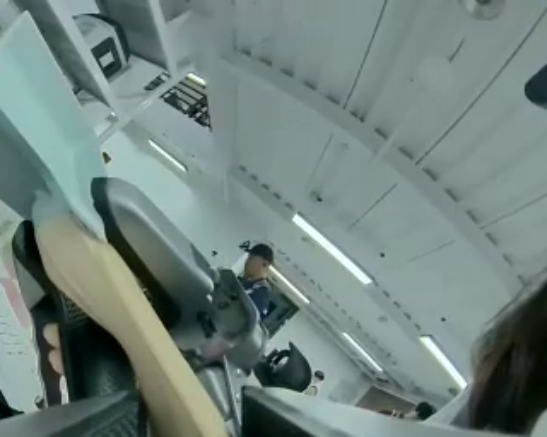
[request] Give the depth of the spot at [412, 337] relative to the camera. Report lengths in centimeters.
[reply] Maybe 375.7 cm.
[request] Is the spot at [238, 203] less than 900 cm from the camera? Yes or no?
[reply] yes
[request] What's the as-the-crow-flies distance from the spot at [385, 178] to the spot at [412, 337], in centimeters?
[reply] It's about 274.2 cm.
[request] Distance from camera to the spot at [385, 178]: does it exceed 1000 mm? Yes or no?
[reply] yes
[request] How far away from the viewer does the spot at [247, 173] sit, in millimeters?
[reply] Depth: 4255 mm.
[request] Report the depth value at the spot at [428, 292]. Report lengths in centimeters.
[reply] The spot at [428, 292] sits about 311.6 cm away.
